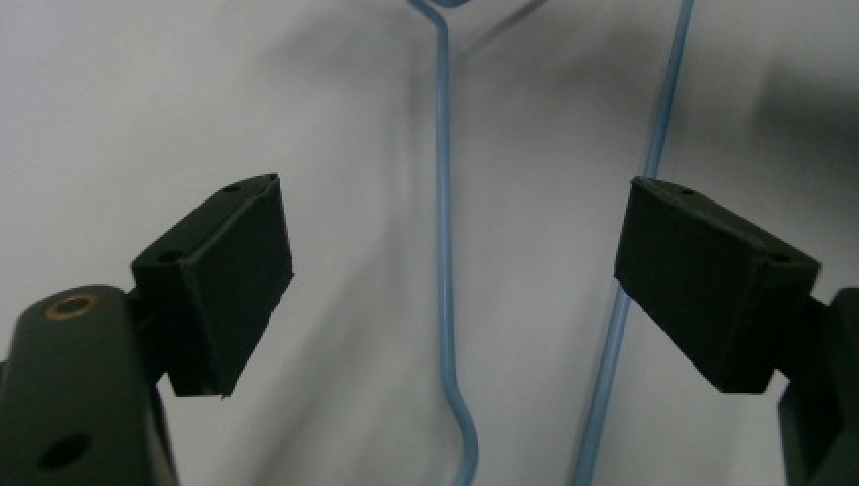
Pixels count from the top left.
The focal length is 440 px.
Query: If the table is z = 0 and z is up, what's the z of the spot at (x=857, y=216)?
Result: 0.0 cm.
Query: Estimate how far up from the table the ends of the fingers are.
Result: 4.2 cm.
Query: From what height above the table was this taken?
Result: 13.8 cm.
